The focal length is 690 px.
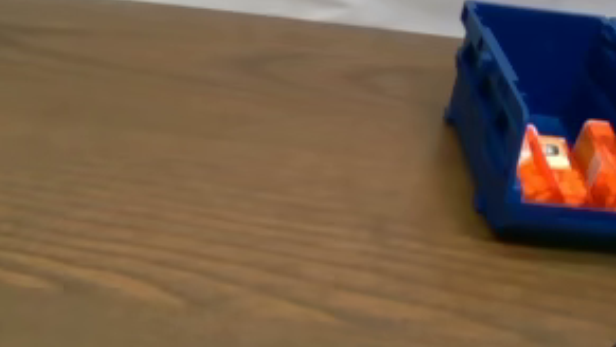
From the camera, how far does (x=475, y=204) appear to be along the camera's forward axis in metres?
0.415

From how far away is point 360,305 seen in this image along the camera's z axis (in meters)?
0.337

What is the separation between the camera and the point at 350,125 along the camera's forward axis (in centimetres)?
47.3

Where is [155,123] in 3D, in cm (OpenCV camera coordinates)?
(-10.0, -3.3, 44.2)

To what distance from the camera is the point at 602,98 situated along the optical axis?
45.1 cm

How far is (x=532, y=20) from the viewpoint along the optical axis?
46.4cm

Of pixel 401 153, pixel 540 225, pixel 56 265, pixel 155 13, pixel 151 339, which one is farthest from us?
pixel 155 13

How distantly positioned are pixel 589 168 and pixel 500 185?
7.2cm

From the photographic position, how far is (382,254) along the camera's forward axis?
0.369m

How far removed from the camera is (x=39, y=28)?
1.736 feet

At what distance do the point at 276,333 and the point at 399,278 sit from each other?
75mm

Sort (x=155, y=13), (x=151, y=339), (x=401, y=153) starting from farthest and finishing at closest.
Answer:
1. (x=155, y=13)
2. (x=401, y=153)
3. (x=151, y=339)

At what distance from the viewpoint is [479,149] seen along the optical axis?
0.416 m

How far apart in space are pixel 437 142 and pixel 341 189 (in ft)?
0.306

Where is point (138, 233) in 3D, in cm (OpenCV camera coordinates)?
(-8.9, 3.1, 35.5)

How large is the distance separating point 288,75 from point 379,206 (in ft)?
0.526

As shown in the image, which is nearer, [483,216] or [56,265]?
[56,265]

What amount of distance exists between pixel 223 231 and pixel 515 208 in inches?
6.04

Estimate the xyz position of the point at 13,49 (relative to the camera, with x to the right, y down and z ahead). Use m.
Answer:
(-0.221, -0.093, 0.495)

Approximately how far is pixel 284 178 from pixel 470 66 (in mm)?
141

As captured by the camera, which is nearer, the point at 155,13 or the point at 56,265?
the point at 56,265

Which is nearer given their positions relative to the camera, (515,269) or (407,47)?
(515,269)

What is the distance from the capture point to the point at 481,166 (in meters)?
0.407
